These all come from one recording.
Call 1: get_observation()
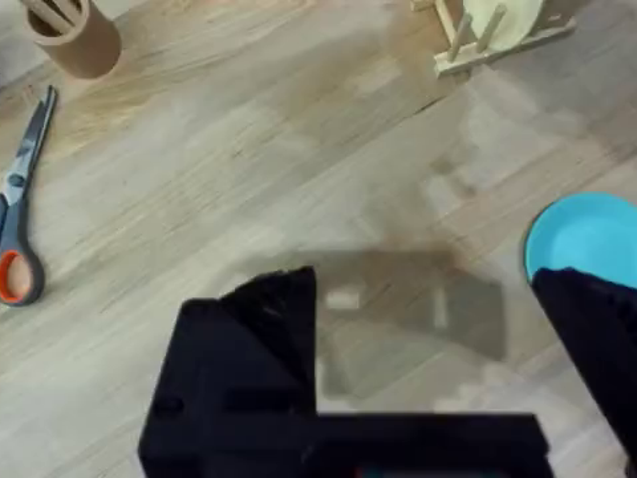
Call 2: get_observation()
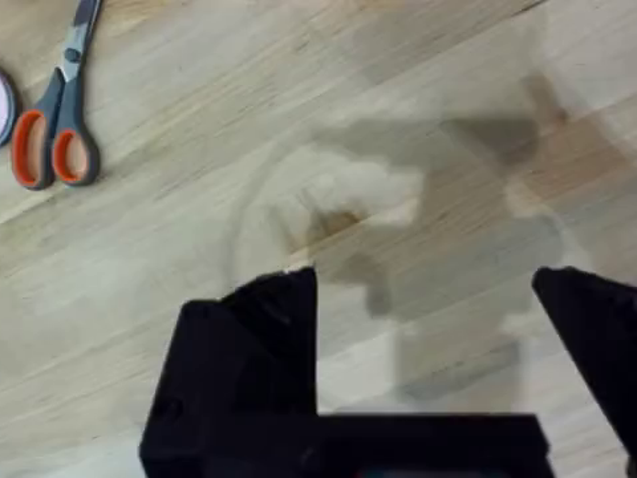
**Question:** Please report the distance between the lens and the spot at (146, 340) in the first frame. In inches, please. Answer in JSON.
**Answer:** {"estimate_in": 16.1}

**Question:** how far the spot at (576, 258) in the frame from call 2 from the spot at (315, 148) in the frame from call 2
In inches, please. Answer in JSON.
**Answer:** {"estimate_in": 8.7}

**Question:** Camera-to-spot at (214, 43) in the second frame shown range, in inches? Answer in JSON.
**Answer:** {"estimate_in": 15.6}

